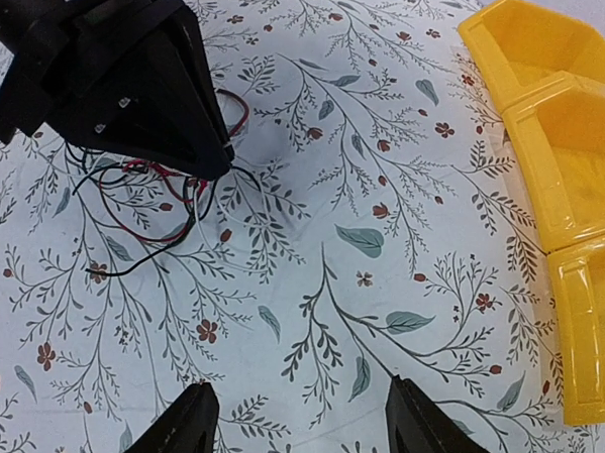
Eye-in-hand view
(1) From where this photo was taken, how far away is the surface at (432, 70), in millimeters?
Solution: 291 mm
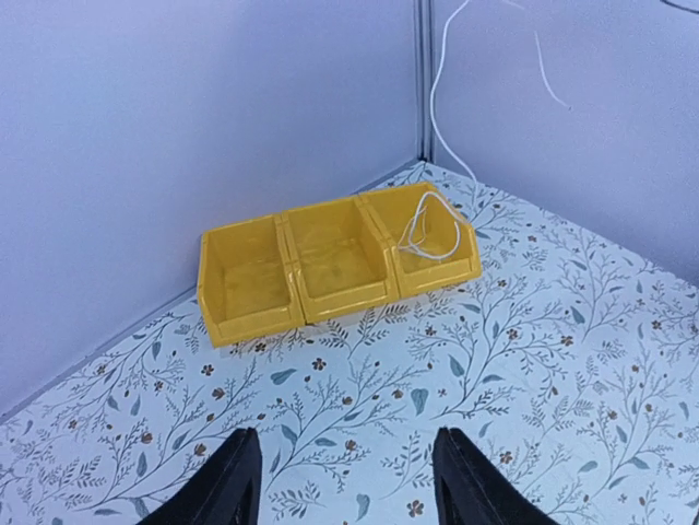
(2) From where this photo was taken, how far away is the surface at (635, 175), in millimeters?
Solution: 492 mm
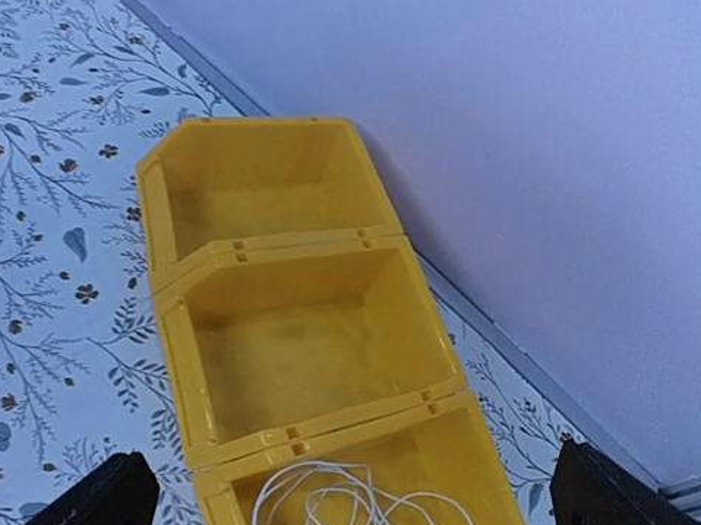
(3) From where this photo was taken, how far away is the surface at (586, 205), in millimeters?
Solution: 346 mm
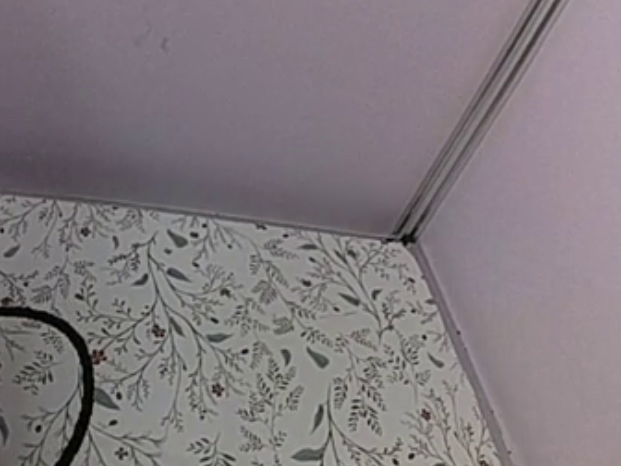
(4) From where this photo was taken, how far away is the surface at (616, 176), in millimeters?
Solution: 644 mm
